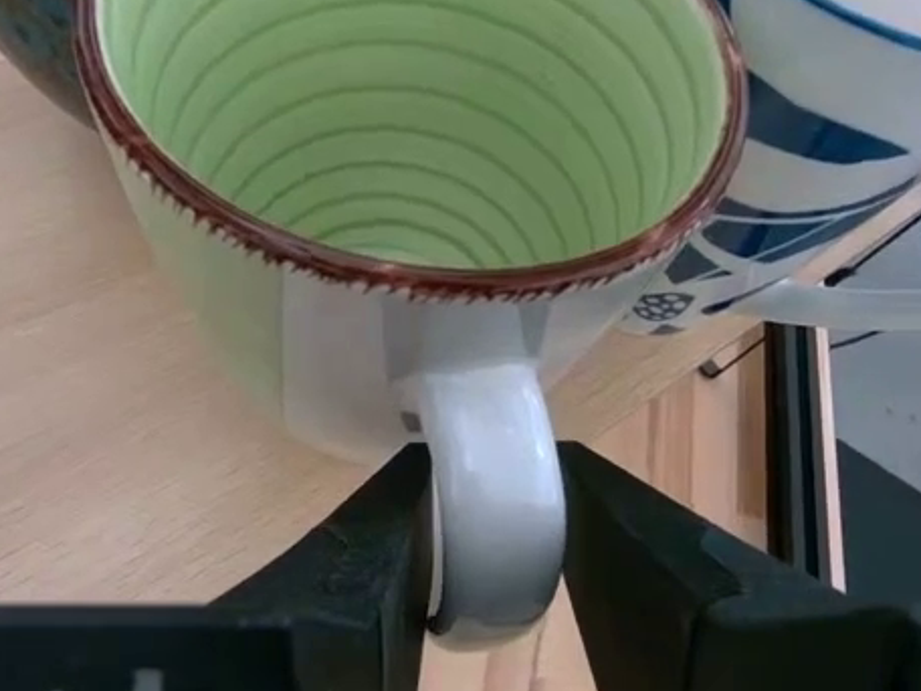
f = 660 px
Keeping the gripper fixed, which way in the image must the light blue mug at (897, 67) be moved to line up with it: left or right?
left
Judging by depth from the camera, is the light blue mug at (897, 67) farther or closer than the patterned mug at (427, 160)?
closer
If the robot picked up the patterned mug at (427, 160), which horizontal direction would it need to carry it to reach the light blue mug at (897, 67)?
right
